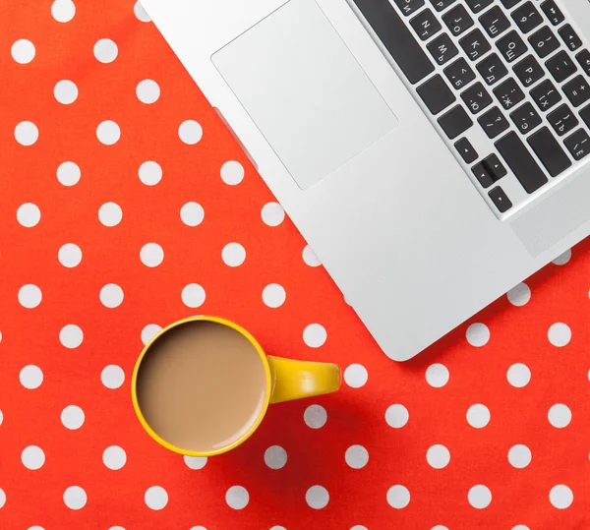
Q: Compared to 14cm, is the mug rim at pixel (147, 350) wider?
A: no
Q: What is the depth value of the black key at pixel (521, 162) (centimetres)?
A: That's 62.8cm.
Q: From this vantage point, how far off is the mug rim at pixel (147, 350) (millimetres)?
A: The camera is 597mm from the mug rim at pixel (147, 350).
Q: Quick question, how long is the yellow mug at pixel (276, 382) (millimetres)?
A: Around 124mm long.
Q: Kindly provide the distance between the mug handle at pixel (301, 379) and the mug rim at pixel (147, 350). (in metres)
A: I get 0.093m.
